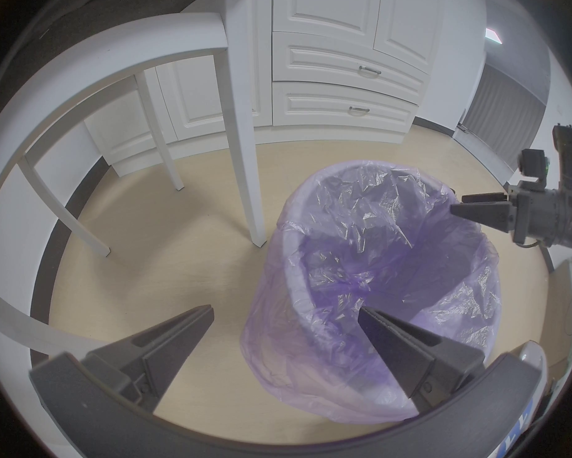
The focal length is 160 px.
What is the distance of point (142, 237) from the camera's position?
369 mm

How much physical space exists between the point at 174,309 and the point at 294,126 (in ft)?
2.530

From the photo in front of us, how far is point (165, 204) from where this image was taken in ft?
1.461

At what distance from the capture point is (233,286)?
31.3cm

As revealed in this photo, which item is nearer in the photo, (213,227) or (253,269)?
(253,269)

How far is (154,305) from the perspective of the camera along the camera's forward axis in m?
0.270

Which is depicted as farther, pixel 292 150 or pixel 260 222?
pixel 292 150

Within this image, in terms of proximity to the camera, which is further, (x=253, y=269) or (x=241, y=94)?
(x=253, y=269)

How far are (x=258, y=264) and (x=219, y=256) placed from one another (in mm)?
92

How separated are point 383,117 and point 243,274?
93.1 centimetres

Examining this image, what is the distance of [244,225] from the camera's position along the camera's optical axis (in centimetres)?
40.6

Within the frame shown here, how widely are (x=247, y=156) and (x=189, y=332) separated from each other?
0.191 meters

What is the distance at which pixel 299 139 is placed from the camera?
0.694m

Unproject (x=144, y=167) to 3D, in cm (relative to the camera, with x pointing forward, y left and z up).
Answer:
(57.1, 66.7, 29.3)

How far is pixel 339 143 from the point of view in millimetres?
703

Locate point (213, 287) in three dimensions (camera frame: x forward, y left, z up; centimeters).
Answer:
(30.8, 15.2, -12.3)

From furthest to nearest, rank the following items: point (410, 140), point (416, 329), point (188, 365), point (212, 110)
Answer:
1. point (410, 140)
2. point (212, 110)
3. point (188, 365)
4. point (416, 329)

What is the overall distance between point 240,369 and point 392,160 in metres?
0.941

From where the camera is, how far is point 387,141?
0.768 meters

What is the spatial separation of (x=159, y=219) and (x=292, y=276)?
0.508 m

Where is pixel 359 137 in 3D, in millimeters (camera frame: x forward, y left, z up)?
(732, -388, 481)

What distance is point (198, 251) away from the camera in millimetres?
355

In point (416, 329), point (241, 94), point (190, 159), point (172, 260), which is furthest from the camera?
point (190, 159)
